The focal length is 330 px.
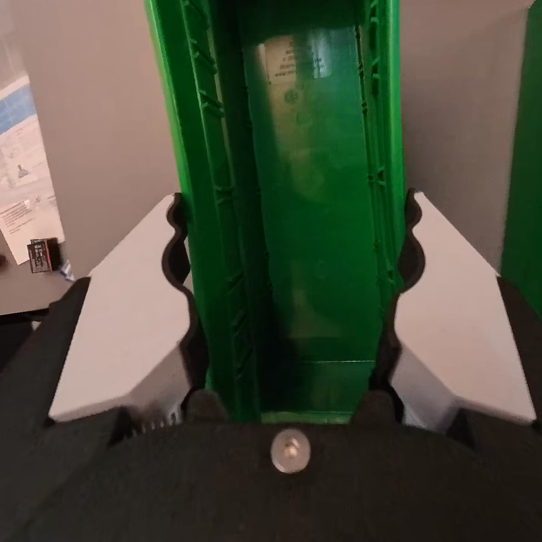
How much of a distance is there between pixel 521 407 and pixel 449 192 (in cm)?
27.3

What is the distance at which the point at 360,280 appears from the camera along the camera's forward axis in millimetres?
210

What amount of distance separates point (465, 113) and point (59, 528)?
0.344 m

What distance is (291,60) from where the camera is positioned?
7.26 inches

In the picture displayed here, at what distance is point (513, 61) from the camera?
24.7cm

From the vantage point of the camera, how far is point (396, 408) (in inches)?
3.01

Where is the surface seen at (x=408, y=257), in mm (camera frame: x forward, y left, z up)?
(99, -43, 5)

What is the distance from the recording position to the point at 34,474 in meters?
0.058

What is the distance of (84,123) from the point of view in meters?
0.339

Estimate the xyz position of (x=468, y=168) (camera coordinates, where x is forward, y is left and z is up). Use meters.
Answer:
(0.275, -0.182, 0.095)

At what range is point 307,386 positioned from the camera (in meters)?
0.217

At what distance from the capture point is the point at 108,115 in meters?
0.332

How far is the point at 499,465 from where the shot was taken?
5.3 cm

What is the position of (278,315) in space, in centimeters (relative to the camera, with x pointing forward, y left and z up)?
(23.0, -0.7, -2.7)
